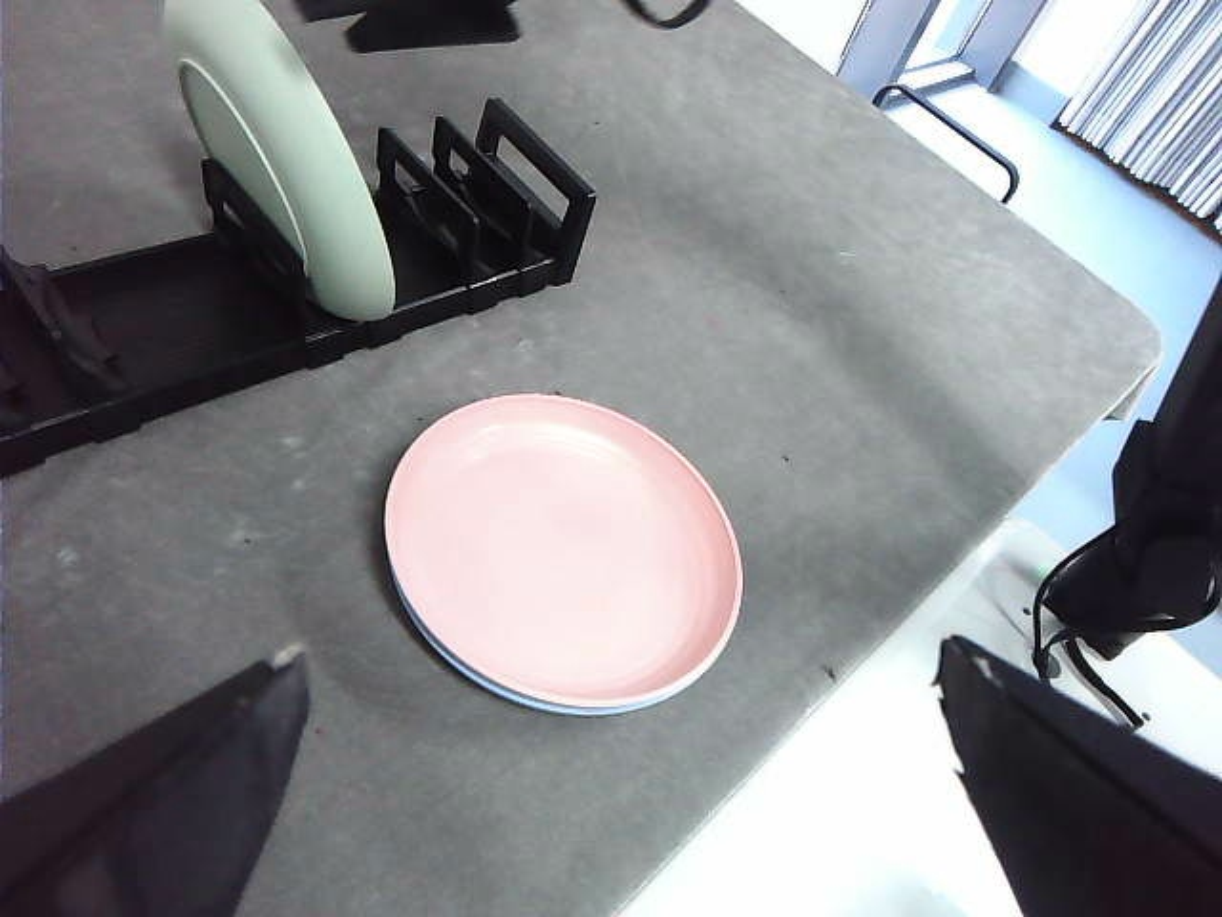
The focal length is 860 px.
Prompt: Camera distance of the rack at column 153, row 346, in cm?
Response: 50.2 cm

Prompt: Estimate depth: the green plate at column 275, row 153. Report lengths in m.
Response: 0.411 m

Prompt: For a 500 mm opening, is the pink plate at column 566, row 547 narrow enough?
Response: yes

